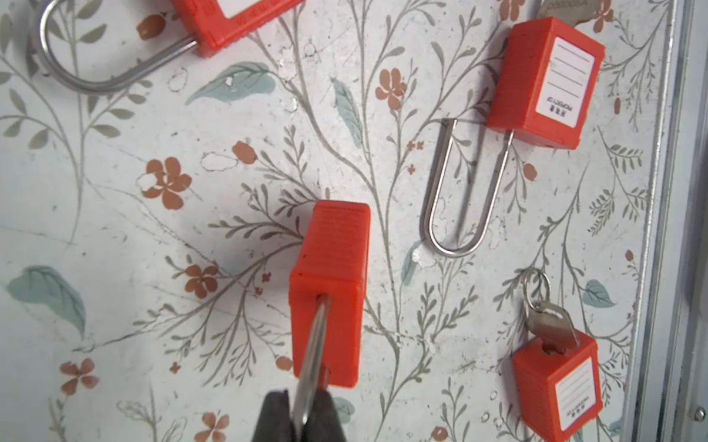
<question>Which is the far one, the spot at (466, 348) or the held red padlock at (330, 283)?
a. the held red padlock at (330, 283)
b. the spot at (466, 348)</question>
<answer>b</answer>
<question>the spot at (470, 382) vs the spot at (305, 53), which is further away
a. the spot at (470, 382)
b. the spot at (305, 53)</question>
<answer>a</answer>
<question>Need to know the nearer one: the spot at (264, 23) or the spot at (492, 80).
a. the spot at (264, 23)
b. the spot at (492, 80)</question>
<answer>a</answer>
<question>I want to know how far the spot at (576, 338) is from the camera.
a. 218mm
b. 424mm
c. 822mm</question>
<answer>a</answer>
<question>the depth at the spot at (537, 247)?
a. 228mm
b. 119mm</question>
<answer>a</answer>
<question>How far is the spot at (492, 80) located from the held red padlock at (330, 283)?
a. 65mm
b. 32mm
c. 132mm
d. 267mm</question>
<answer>c</answer>
